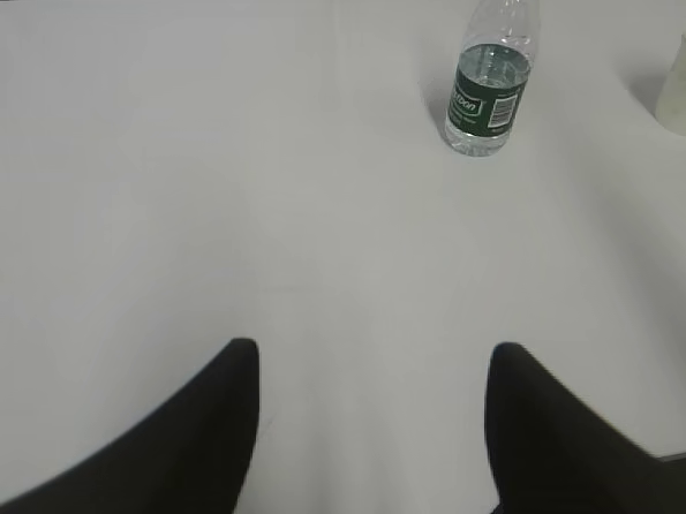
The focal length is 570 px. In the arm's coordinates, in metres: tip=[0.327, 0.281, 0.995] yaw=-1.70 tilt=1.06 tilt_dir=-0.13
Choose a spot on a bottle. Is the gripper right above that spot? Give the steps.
Bottle: at (495, 70)
Going straight down, the gripper lands: below the picture
Offset right in the picture ≈ 0.091 m
Offset up in the picture ≈ 0.316 m
Picture right, in the arm's axes = (cos(yaw), sin(yaw)) = (cos(-1.70), sin(-1.70)) = (-0.129, -0.992)
Picture up, in the arm's axes = (-sin(yaw), cos(yaw)) = (0.992, -0.129)
Move = offset right * picture right + offset up * picture up = 0.091 * (-0.129, -0.992) + 0.316 * (0.992, -0.129) = (0.302, -0.131) m
New position = tip + move = (0.327, 0.281) + (0.302, -0.131) = (0.629, 0.150) m
Distance to move = sqrt(0.302^2 + (-0.131)^2) = 0.329 m
Lined up (within 0.02 m)? 0.329 >= 0.02, so no
